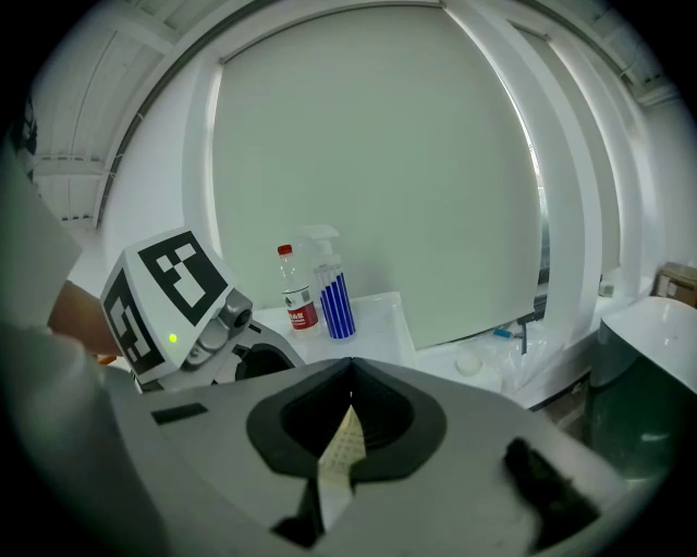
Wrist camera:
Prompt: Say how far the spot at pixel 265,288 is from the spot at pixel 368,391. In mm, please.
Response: 729 mm

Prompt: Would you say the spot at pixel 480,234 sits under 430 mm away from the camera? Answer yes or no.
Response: No

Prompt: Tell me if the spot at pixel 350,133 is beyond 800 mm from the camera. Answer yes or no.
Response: No

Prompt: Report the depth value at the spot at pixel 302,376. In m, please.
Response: 0.075 m

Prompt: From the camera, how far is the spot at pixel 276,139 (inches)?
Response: 21.9 in

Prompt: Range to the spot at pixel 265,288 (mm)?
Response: 694 mm

